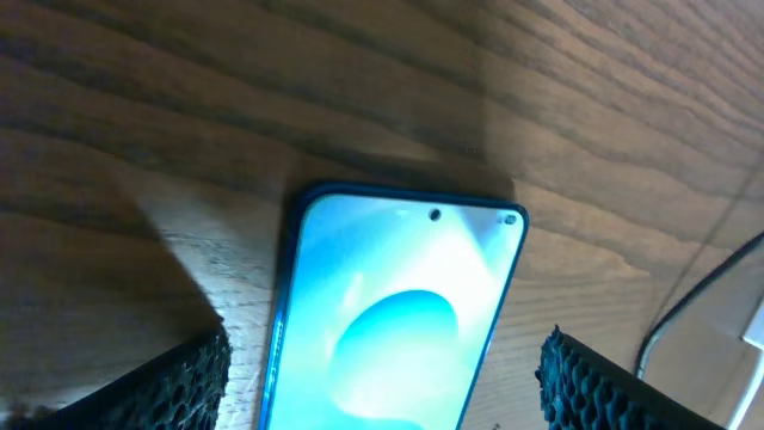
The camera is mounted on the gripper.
| Up/down (gripper camera) from the gripper axis to the phone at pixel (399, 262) | up |
| the phone ahead of fingertips along the gripper's pointing direction | 1.9 cm |
